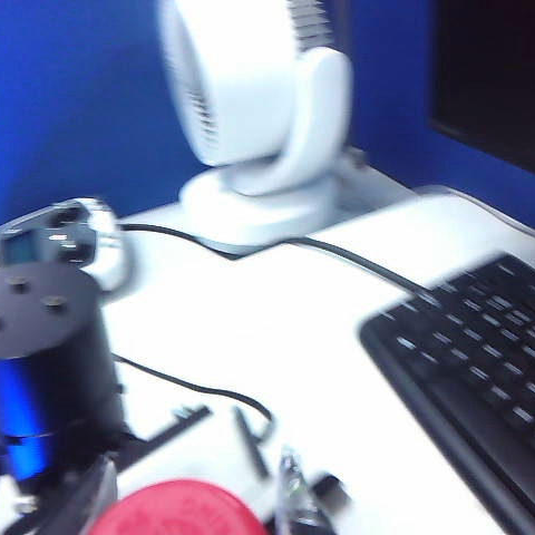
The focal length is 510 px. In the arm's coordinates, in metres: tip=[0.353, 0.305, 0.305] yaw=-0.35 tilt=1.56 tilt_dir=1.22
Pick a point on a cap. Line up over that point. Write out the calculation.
Cap: at (181, 506)
Spot straight below the gripper: below the picture
Offset right in the picture: about 0.000 m
Offset up in the picture: about -0.011 m (measured in the arm's xy plane; from this camera angle, the point appears above the landing spot)
Picture right, in the arm's axes = (cos(yaw), sin(yaw)) = (cos(-0.35), sin(-0.35)) = (0.939, -0.343)
Picture up, in the arm's axes = (-sin(yaw), cos(yaw)) = (0.343, 0.939)
Move = offset right * picture right + offset up * picture up = 0.000 * (0.939, -0.343) + (-0.011) * (0.343, 0.939) = (-0.004, -0.010) m
Goal = tip + move = (0.353, 0.305) + (-0.004, -0.010) = (0.349, 0.295) m
Length of the move = sqrt((-0.004)^2 + (-0.010)^2) = 0.011 m
Lined up already (within 0.02 m)? 0.011 < 0.02, so yes
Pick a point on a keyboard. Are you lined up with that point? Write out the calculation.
Keyboard: at (485, 356)
Spot straight below the gripper: below the picture
Offset right in the picture: about 0.155 m
Offset up in the picture: about 0.208 m
Picture right, in the arm's axes = (cos(yaw), sin(yaw)) = (cos(-0.35), sin(-0.35)) = (0.939, -0.343)
Picture up, in the arm's axes = (-sin(yaw), cos(yaw)) = (0.343, 0.939)
Move = offset right * picture right + offset up * picture up = 0.155 * (0.939, -0.343) + 0.208 * (0.343, 0.939) = (0.217, 0.142) m
Goal = tip + move = (0.353, 0.305) + (0.217, 0.142) = (0.570, 0.447) m
Length of the move = sqrt(0.217^2 + 0.142^2) = 0.259 m
Lined up (within 0.02 m)? 0.259 >= 0.02, so no
